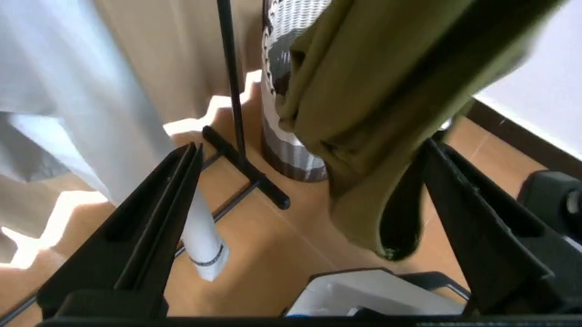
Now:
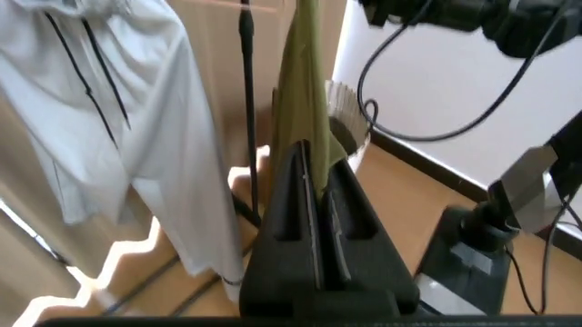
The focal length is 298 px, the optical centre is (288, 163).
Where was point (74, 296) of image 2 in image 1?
[9, 260]
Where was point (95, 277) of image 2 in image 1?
[38, 236]
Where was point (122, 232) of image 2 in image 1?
[67, 183]
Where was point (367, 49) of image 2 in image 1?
out of view
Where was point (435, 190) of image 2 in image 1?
[467, 132]
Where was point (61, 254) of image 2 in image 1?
out of view
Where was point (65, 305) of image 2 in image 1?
[1, 269]
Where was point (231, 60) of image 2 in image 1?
out of view
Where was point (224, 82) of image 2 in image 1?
out of view
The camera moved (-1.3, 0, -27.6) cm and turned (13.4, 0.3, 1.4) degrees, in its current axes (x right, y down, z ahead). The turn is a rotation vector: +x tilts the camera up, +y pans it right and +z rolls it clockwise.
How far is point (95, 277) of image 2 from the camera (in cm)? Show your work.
Match in image 1: (38, 236)
Lens distortion: small
With the camera's turn undone = (38, 236) rotated by (-13.4, -0.3, -1.4) degrees = (14, 324)
Parallax in x = 14 - 95 = -81 px
Pixels from centre = 14 - 288 = -274 px
Depth = (focal length * move right - pixels from centre * move ahead) / parallax = (298 * (-1.3) - (-274) * (-27.6)) / (-81) = (-387.4 - 7562.4) / (-81) = -7949.8 / (-81) = 98.1 cm
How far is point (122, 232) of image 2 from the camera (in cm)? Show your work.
Match in image 1: (67, 183)
Lens distortion: small
With the camera's turn undone = (67, 183) rotated by (-13.4, -0.3, -1.4) degrees = (56, 262)
Parallax in x = 56 - 122 = -66 px
Pixels from centre = 56 - 288 = -232 px
Depth = (focal length * move right - pixels from centre * move ahead) / parallax = (298 * (-1.3) - (-232) * (-27.6)) / (-66) = (-387.4 - 6403.2) / (-66) = -6790.6 / (-66) = 102.9 cm
